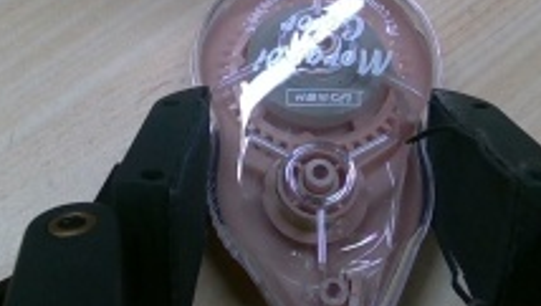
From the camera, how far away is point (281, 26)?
107 millimetres

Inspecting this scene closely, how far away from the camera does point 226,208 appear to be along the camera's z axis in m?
0.092

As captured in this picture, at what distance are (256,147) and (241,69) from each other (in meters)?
0.017

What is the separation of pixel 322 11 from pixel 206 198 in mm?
45

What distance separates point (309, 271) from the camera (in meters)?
0.087

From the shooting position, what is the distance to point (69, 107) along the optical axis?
0.401 ft

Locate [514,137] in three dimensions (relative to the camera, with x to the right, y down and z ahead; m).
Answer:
(0.036, -0.002, 0.080)

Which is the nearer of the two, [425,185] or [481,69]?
[425,185]

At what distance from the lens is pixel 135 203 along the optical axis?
0.072 metres

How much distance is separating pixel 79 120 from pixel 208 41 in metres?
0.036

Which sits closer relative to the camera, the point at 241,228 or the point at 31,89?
the point at 241,228

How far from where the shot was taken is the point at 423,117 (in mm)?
99

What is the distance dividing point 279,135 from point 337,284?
2.7 cm

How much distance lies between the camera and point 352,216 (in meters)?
0.091

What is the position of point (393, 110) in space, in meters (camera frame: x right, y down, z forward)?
(0.022, -0.008, 0.098)

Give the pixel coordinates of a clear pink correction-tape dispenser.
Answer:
(314, 170)

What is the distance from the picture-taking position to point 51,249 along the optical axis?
6.5cm
